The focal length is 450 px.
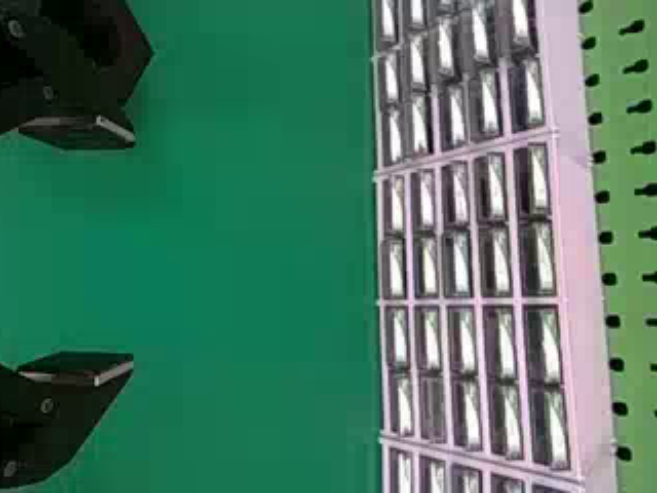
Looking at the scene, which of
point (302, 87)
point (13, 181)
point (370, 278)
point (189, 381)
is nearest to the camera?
point (13, 181)

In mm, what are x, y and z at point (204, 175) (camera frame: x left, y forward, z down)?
(115, 408, -65)

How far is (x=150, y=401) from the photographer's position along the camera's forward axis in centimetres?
36.9

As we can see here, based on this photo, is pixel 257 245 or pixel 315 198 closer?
pixel 257 245

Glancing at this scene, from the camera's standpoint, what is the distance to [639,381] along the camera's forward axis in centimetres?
49.8

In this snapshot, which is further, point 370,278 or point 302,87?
point 370,278

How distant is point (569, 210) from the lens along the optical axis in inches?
17.88

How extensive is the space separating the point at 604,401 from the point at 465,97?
14.82 inches

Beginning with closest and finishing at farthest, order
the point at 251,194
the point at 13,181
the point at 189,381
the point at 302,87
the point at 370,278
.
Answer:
the point at 13,181, the point at 189,381, the point at 251,194, the point at 302,87, the point at 370,278

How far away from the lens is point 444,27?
1.663 feet

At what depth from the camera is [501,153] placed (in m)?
0.47

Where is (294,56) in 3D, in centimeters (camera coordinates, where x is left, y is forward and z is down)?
(3.8, 50.1, -21.5)

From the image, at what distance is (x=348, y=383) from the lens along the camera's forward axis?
1.715 ft

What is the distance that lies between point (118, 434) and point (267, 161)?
28.5 centimetres

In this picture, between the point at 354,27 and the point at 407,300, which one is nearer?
the point at 407,300

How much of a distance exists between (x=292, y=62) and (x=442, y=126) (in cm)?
18.7

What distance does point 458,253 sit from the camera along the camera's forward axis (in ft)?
1.59

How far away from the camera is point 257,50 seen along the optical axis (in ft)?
1.52

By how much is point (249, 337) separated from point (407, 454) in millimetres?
242

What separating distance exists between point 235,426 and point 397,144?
0.37m

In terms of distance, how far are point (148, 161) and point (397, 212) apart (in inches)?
11.64

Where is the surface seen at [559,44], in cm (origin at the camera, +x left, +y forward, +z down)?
(-25.7, 49.3, -22.5)

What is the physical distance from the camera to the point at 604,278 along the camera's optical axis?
1.754ft
